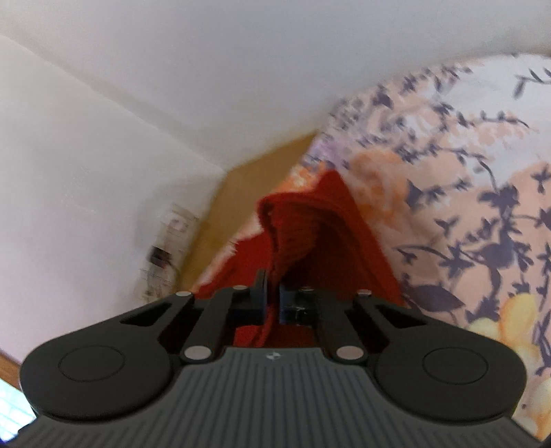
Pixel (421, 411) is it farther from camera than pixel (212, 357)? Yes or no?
No
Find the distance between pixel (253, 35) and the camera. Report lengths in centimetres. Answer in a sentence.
I'd estimate 26.9 centimetres.
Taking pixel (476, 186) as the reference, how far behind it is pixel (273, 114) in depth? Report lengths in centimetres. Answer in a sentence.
Depth difference is 26.9 centimetres.
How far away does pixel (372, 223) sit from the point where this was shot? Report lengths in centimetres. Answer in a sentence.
It's 22.1 centimetres away.
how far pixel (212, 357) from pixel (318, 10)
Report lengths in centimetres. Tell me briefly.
approx 30.3 centimetres
